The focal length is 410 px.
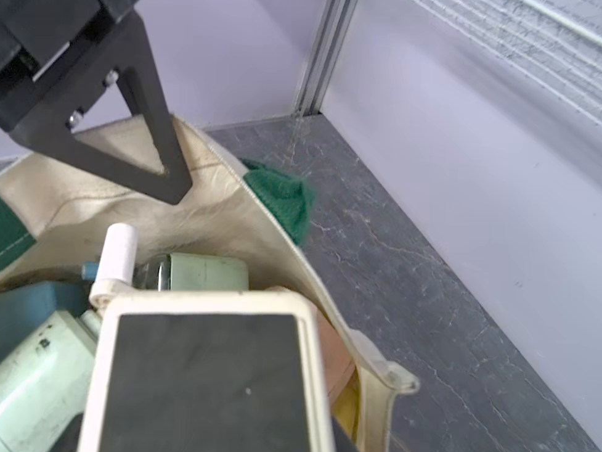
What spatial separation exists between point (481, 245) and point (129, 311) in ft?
1.750

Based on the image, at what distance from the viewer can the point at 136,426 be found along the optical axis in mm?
73

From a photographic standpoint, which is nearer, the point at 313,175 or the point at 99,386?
the point at 99,386

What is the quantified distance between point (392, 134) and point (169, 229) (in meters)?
0.489

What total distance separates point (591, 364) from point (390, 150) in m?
0.314

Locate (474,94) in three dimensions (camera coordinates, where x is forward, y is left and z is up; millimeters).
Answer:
(541, -189, 143)

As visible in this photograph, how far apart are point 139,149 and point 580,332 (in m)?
0.473

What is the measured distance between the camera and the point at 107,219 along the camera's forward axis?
0.186 m

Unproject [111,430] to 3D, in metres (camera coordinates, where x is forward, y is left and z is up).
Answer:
(0.072, 0.035, -0.035)

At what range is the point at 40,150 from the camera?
139 millimetres

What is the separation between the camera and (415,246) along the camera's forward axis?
57.4 cm

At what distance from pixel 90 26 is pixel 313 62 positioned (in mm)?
546

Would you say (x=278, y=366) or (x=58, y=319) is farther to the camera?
(x=58, y=319)

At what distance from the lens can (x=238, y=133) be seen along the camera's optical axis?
0.628 metres

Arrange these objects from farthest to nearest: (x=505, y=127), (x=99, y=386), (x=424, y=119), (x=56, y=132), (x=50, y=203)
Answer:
(x=424, y=119) > (x=505, y=127) > (x=50, y=203) > (x=56, y=132) > (x=99, y=386)

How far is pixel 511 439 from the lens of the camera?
0.446m

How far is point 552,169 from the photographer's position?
0.488m

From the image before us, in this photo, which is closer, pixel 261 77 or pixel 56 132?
pixel 56 132

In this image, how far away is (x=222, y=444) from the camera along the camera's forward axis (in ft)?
0.245

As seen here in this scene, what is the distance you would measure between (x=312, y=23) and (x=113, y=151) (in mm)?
505

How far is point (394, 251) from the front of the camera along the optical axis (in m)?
0.558

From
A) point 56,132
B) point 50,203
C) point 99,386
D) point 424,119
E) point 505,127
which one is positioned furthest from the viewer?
point 424,119

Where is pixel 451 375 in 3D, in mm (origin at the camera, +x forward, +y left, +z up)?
(469, -140, -137)
